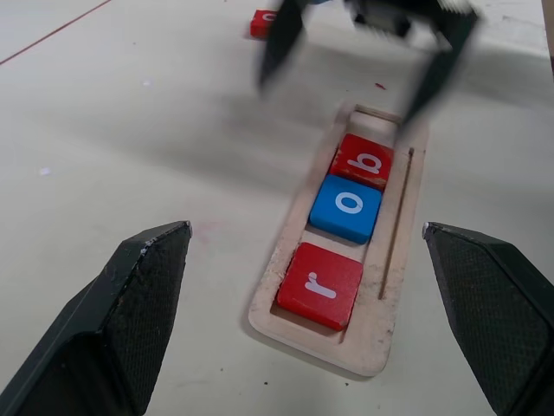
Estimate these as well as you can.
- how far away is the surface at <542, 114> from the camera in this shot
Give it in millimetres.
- 248 millimetres
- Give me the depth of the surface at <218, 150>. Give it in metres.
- 0.201 metres
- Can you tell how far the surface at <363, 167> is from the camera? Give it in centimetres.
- 18.8 centimetres
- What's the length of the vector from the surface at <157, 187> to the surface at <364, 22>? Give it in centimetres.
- 15.4 centimetres
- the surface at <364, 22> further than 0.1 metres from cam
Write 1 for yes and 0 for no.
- 1
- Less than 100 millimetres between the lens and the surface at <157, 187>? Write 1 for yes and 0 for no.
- 0
